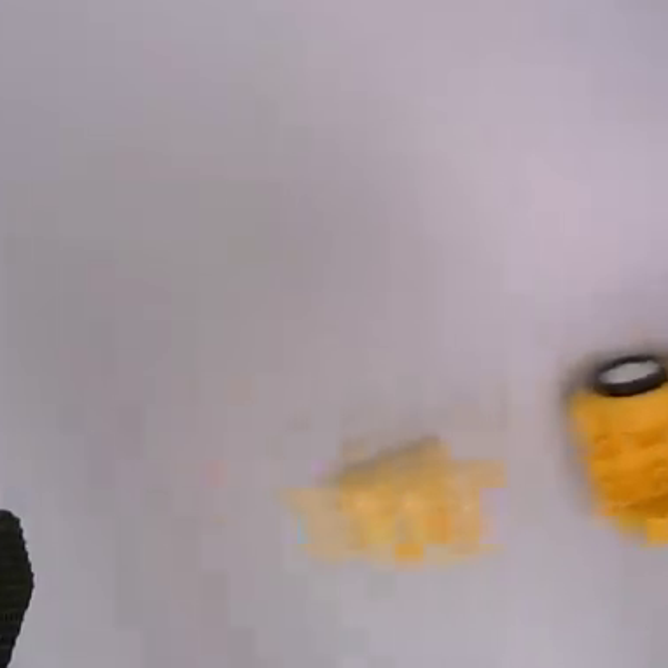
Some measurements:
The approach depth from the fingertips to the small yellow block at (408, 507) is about 112 millimetres.
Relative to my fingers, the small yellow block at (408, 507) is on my right.
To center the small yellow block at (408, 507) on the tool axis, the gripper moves 18 millimetres to the right and 98 millimetres down.
